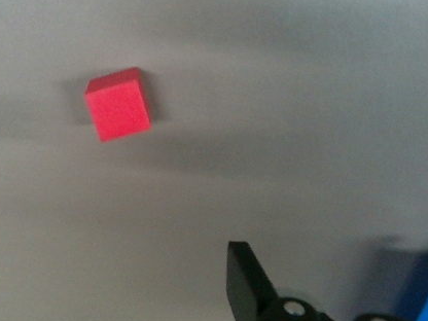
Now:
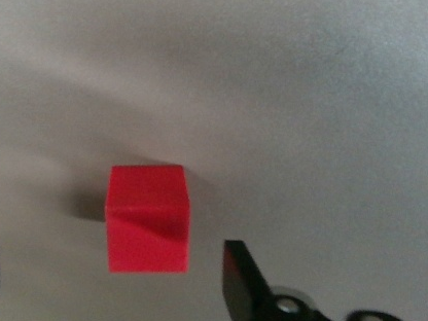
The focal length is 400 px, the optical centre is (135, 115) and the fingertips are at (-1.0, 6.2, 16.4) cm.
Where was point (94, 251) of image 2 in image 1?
[86, 149]
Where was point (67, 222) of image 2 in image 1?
[61, 135]
